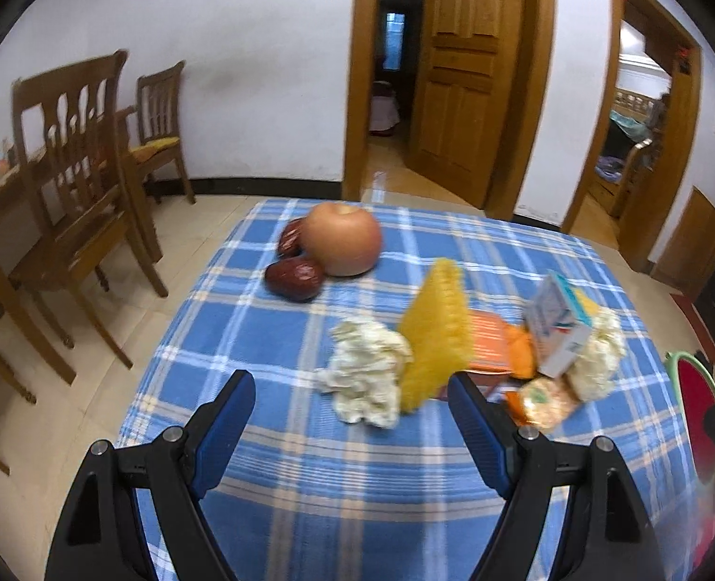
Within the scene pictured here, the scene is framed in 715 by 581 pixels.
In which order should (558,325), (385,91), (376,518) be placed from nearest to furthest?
(376,518)
(558,325)
(385,91)

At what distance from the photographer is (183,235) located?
4.383ft

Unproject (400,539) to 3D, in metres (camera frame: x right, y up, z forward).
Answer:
(0.024, -0.137, 0.116)

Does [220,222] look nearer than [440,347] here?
No

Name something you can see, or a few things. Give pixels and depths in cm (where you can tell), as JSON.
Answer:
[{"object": "yellow foam net", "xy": [435, 333]}, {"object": "blue plaid table", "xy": [310, 479], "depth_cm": 14.2}, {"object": "orange box", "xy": [491, 350], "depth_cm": 16.5}, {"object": "crumpled white tissue", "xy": [365, 371], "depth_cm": 15.6}, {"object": "snack wrapper", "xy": [544, 400], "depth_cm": 16.0}, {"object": "apple", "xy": [343, 239], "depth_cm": 24.0}]

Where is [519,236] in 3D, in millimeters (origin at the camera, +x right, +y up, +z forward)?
(230, 78, 362)

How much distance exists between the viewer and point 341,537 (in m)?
0.116

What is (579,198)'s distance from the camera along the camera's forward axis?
1288mm

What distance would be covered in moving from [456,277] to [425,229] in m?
0.193

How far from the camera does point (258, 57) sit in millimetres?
1060

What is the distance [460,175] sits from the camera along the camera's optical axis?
1.761 metres

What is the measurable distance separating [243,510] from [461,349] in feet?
0.491

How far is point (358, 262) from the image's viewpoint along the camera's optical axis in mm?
254

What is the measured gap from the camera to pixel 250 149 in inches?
56.41

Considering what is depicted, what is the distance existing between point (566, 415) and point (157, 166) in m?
1.735

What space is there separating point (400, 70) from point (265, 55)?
2943mm

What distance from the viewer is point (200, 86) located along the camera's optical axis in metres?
1.149

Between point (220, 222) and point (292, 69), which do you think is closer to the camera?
point (292, 69)
